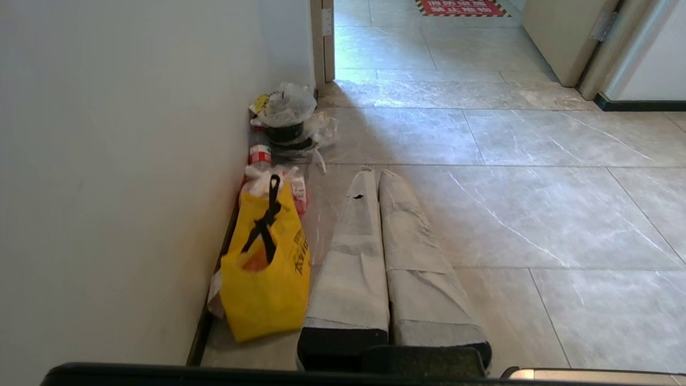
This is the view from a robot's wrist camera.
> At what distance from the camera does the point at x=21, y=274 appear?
34.2 cm
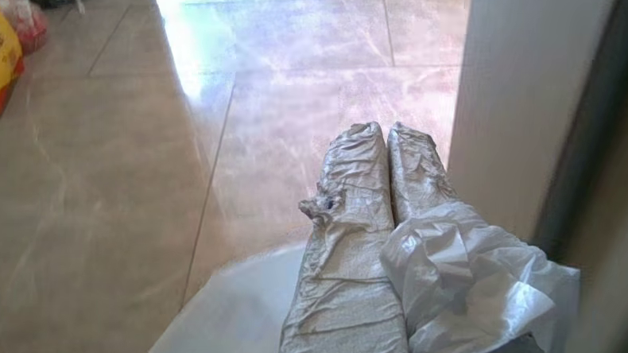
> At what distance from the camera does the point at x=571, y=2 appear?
19.8 cm
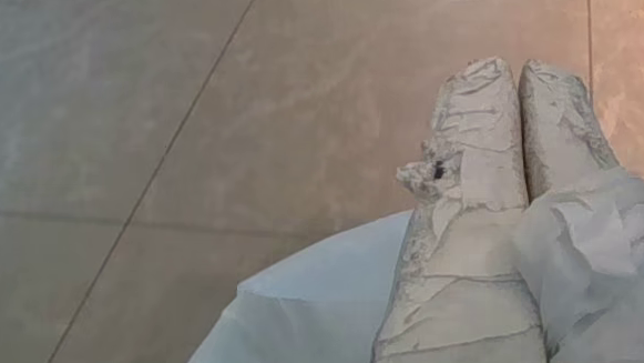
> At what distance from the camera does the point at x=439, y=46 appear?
118.2 cm
